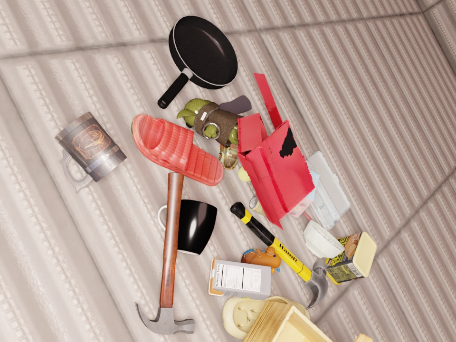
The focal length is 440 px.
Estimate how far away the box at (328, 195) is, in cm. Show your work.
Opposite edges: (307, 158), (338, 221)
Actual span ≈ 20.6 cm
Span in the image = sqrt((338 - 307)^2 + (221 - 158)^2) = 70 px
Depth = focal length * actual span / span in the image = 440 * 20.6 / 70 = 129.5 cm
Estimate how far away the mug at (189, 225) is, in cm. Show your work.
Opposite edges: (156, 217), (216, 217)
Actual span ≈ 12.2 cm
Span in the image = 216 - 156 = 60 px
Depth = focal length * actual span / span in the image = 440 * 12.2 / 60 = 89.5 cm
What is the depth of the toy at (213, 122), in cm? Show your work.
Opposite edges: (178, 112), (238, 143)
Actual span ≈ 15.8 cm
Span in the image = sqrt((238 - 178)^2 + (143 - 112)^2) = 68 px
Depth = focal length * actual span / span in the image = 440 * 15.8 / 68 = 102.2 cm
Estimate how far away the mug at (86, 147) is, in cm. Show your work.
Opposite edges: (65, 127), (103, 177)
Actual span ≈ 11.6 cm
Span in the image = sqrt((103 - 65)^2 + (177 - 127)^2) = 63 px
Depth = focal length * actual span / span in the image = 440 * 11.6 / 63 = 81.0 cm
